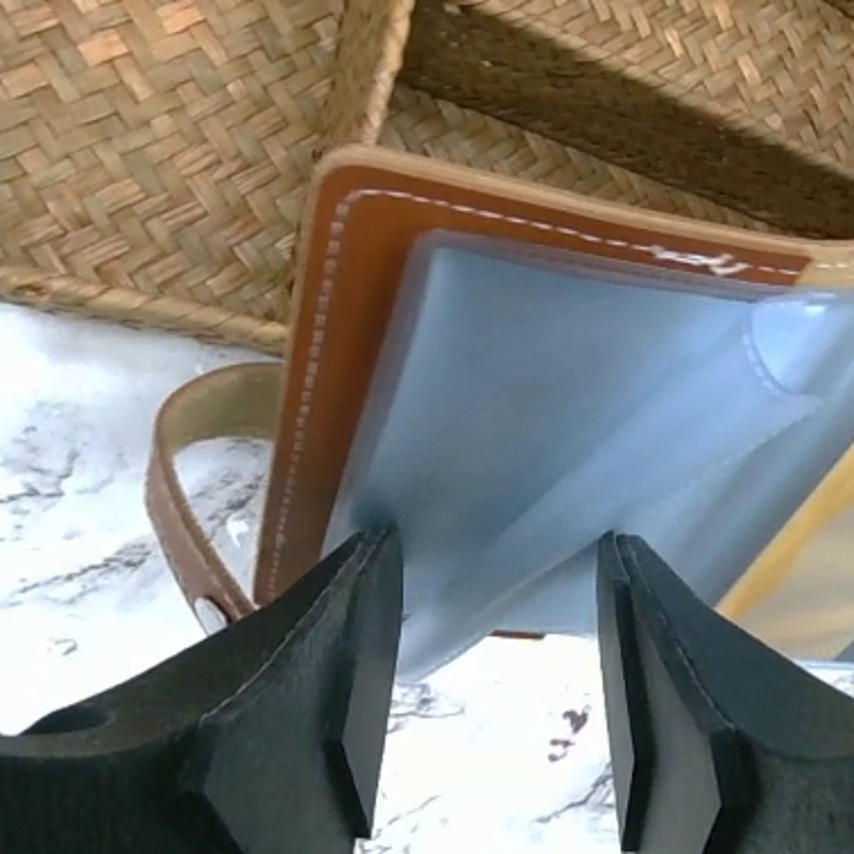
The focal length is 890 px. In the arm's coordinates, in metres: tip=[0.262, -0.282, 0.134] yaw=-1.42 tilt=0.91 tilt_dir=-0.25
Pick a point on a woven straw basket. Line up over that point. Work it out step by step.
Woven straw basket: pixel (80, 91)
Where the gripper would land: (497, 553)
Error right in the picture ≈ -0.061 m
Error up in the picture ≈ 0.101 m
Picture right, in the arm's axes = (cos(yaw), sin(yaw)) = (cos(-1.42), sin(-1.42)) = (0.150, -0.989)
Picture up, in the arm's axes = (-sin(yaw), cos(yaw)) = (0.989, 0.150)
Move = error right × picture right + error up × picture up = -0.061 × (0.150, -0.989) + 0.101 × (0.989, 0.150) = (0.091, 0.075) m
Target = tip + move = (0.262, -0.282) + (0.091, 0.075) = (0.353, -0.207) m
Length of the move = √(0.091² + 0.075²) = 0.118 m
Already lined up (within 0.02 m)? 0.118 ≥ 0.02, so no
